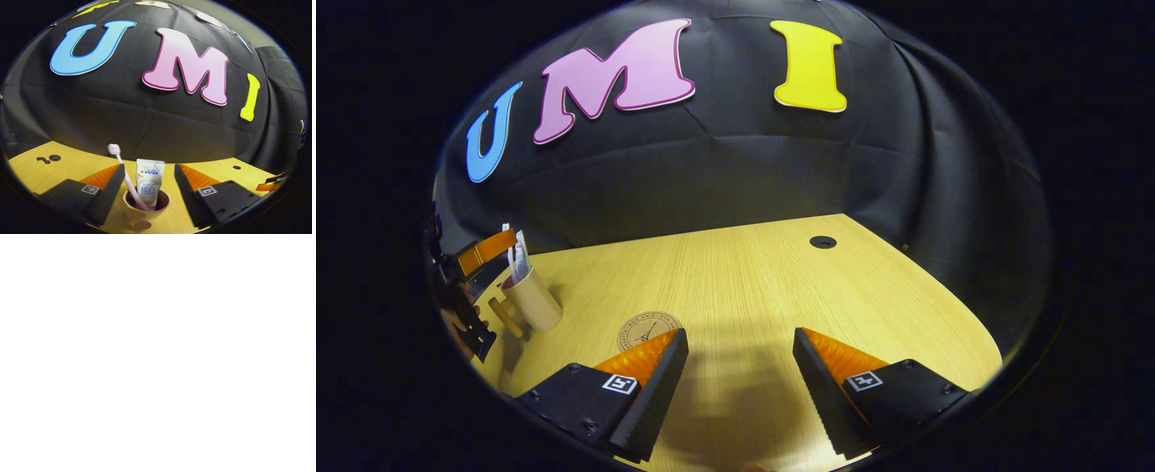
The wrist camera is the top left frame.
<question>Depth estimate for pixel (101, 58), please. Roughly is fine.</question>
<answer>approximately 10 inches</answer>
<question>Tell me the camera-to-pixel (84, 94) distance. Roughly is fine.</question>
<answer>approximately 10 inches</answer>
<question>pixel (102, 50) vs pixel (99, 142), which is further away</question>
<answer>pixel (99, 142)</answer>
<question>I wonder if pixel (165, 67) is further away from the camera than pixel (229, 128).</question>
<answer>no</answer>
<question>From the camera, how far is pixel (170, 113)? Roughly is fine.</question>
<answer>approximately 13 inches</answer>
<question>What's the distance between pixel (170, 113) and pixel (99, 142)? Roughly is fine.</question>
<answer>approximately 11 inches</answer>
